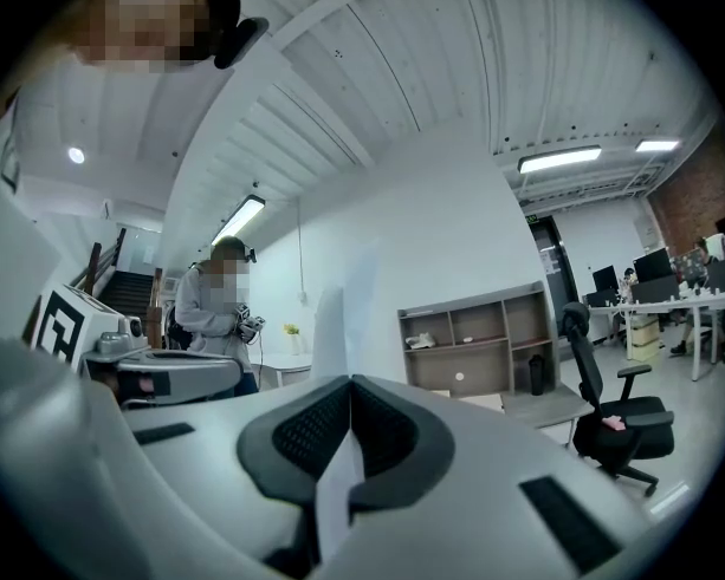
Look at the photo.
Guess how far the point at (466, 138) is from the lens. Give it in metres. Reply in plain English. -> The point at (466, 138) has a depth from the camera of 1.116 metres.
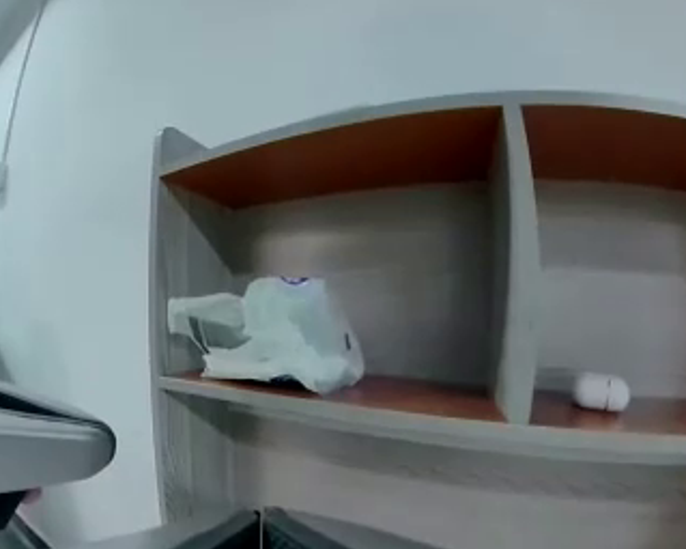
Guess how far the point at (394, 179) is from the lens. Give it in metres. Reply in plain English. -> The point at (394, 179) has a depth from the camera of 0.348 metres.
